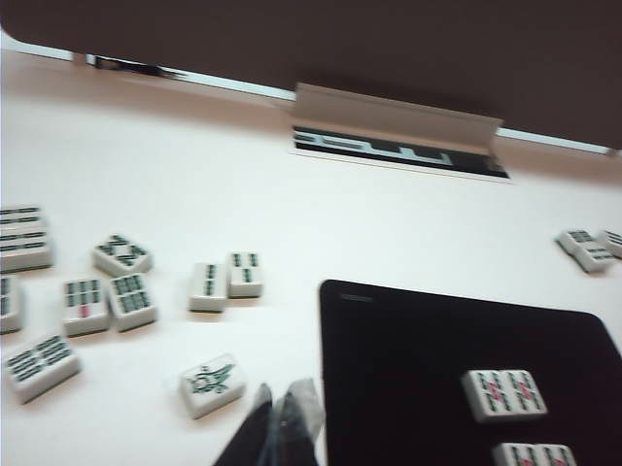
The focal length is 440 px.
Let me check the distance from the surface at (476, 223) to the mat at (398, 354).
~0.280 m
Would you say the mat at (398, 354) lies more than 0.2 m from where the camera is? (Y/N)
Y
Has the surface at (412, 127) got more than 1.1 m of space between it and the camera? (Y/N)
N
